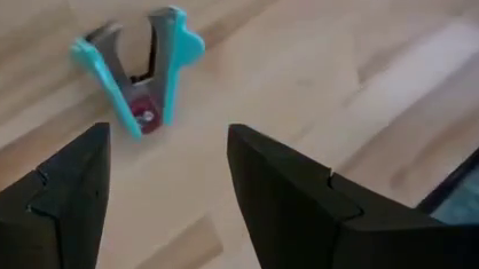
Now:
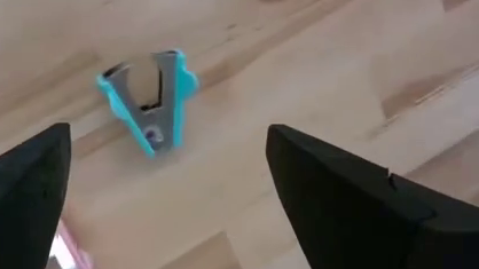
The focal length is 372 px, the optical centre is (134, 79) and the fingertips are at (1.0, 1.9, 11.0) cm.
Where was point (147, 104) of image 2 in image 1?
[136, 74]
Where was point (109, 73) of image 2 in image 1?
[92, 37]
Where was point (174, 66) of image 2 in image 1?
[170, 28]
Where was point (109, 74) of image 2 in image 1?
[92, 38]
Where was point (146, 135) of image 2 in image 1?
[134, 113]
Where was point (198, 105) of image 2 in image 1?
[190, 74]
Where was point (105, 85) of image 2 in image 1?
[89, 51]
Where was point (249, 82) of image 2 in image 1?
[242, 46]
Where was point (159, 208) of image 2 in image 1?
[145, 195]
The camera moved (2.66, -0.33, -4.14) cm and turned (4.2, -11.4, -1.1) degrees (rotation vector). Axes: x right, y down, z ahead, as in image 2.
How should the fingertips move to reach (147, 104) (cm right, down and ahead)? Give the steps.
Match in image 1: (136, 74)
Lens distortion: small
With the camera's turn undone = (136, 74) rotated by (-4.2, 11.4, 1.1) degrees = (211, 102)
Disparity in x = 211 - 147 = 64 px
Pixels from centre = 211 - 134 = 77 px
Depth = (focal length · move right - pixels from centre · move ahead) / disparity = (372 · 2.66 - 77 · (-4.14)) / 64 = (989.52 - (-318.78)) / 64 = 1308.3 / 64 = 20.4 cm
Right of the camera = (x - centre x) · depth / focal length = (147 - 134) · 20.4 / 372 = 0.7 cm
Down from the camera = (y - centre y) · depth / focal length = (104 - 79) · 20.4 / 372 = 1.4 cm
From the fingertips = (right, down, depth) - fingertips = (0.7, 1.4, 20.4) - (1.0, 1.9, 11.0) = (-0.3, -0.5, 9.4) cm
Between the fingers? no
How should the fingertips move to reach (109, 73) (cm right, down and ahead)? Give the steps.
Match in image 1: (92, 37)
Lens distortion: small
With the camera's turn undone = (92, 37) rotated by (-4.2, 11.4, 1.1) degrees = (167, 65)
Disparity in x = 167 - 109 = 58 px
Pixels from centre = 167 - 134 = 33 px
Depth = (focal length · move right - pixels from centre · move ahead) / disparity = (372 · 2.66 - 33 · (-4.14)) / 58 = (989.52 - (-136.62)) / 58 = 1126.14 / 58 = 19.4 cm
Right of the camera = (x - centre x) · depth / focal length = (109 - 134) · 19.4 / 372 = -1.3 cm
Down from the camera = (y - centre y) · depth / focal length = (73 - 79) · 19.4 / 372 = -0.3 cm
From the fingertips = (right, down, depth) - fingertips = (-1.3, -0.3, 19.4) - (1.0, 1.9, 11.0) = (-2.3, -2.2, 8.4) cm
Between the fingers? no
